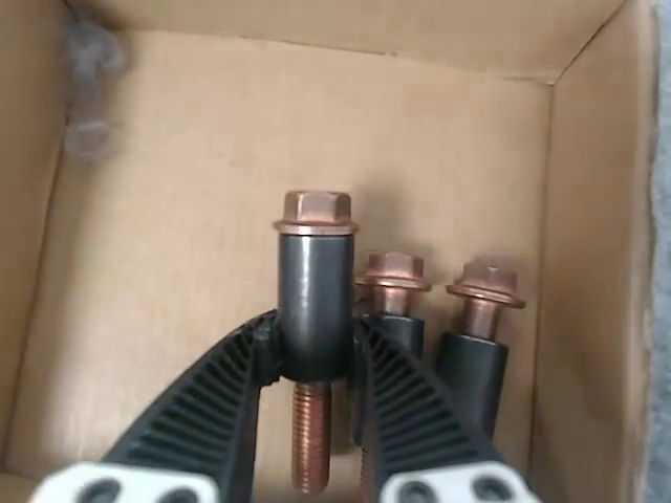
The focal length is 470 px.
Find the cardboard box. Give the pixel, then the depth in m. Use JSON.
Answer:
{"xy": [158, 200], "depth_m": 0.167}

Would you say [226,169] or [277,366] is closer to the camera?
[277,366]

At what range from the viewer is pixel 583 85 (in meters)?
0.152

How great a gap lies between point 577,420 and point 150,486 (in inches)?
4.52

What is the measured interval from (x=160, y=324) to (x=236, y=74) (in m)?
0.092

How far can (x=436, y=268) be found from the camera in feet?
0.532

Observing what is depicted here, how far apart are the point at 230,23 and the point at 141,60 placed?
0.036 metres

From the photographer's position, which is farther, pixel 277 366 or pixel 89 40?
pixel 89 40

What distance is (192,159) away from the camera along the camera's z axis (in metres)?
0.169

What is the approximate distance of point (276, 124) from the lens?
0.560 feet

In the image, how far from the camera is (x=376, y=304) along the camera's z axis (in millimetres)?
147

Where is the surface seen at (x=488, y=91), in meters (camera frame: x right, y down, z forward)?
(0.057, -0.056, 0.172)

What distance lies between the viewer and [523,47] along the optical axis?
159 mm

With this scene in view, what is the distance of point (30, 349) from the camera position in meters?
0.159

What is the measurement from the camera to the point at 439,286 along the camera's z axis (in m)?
0.161

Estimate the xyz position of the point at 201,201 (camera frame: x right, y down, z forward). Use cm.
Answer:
(-4.5, -1.6, 16.7)

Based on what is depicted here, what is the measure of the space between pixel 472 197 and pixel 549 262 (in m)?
0.033
